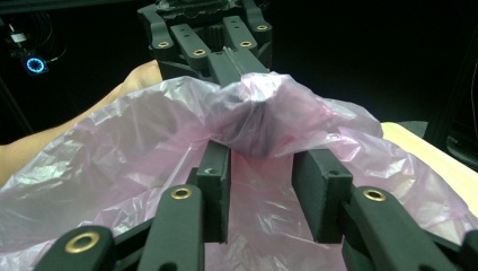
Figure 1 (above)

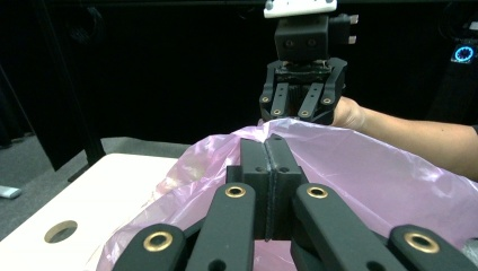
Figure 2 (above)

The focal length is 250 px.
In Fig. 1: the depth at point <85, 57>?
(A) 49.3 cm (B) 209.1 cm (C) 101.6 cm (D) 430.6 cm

C

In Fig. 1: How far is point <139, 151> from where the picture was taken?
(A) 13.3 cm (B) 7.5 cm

A

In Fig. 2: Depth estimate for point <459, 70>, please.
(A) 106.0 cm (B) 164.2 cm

A

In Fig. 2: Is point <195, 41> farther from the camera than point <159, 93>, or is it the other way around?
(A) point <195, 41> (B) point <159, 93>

B

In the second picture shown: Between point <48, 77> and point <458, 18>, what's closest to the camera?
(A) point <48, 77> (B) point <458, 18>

B

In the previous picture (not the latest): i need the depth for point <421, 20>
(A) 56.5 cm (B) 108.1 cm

B

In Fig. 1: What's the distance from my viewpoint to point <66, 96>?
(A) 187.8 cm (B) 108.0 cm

B

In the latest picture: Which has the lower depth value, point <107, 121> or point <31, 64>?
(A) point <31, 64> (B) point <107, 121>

A

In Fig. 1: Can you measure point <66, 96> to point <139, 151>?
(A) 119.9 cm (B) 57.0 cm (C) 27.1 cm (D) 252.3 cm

A

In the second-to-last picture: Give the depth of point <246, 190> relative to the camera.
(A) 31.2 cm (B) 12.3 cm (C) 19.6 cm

B

